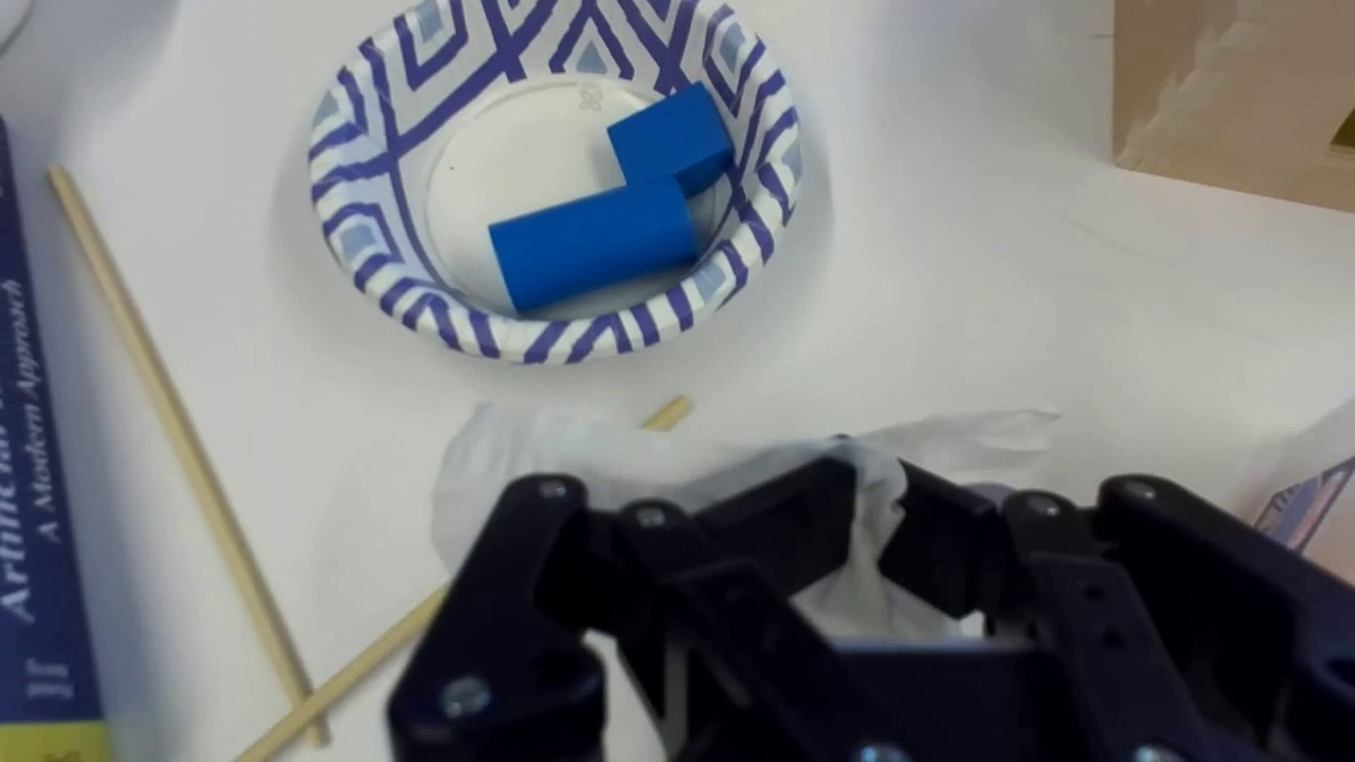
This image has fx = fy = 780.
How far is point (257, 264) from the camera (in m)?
0.264
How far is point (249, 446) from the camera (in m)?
0.241
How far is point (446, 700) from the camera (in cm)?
8.5
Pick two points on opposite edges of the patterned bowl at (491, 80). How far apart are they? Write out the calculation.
Actual span: about 14.7 cm
Edge pixels: (311, 182), (798, 182)
Span in the image = 798 - 311 = 487 px
